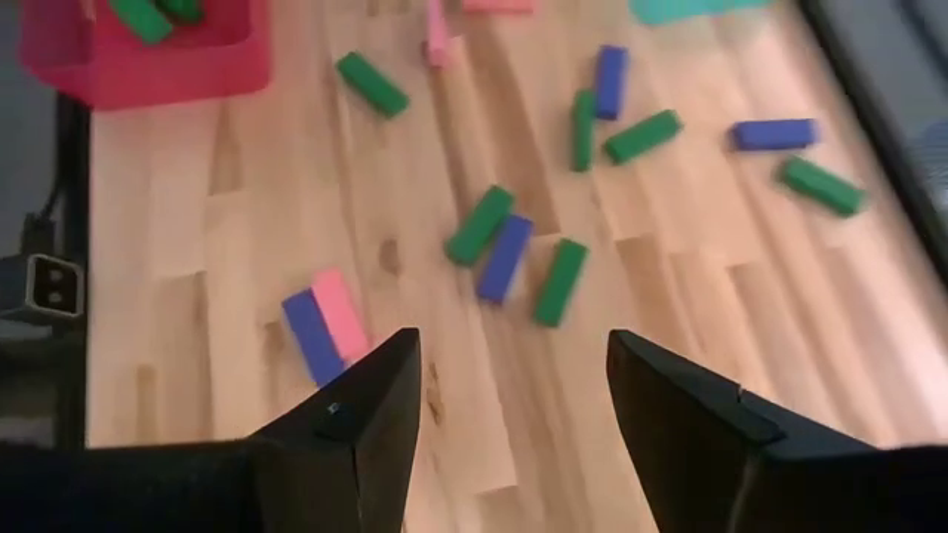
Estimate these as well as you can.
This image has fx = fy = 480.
Q1. Measure the sideways offset of the green block seen at <366, 80> from the jaws. Answer in m.
A1. Left: 0.124 m

Q2. How far should the end effector advance along its axis to be level with the blue block seen at <519, 227>, in m?
A2. 0.305 m

Q3. How far is the green block seen at <366, 80> beyond where the jaws currently end, along the gripper axis, in m?
A3. 0.397 m

Q4. For this frame, decide whether the end effector is aligned with the blue block seen at <519, 227> to within 0.048 m.
A4. No

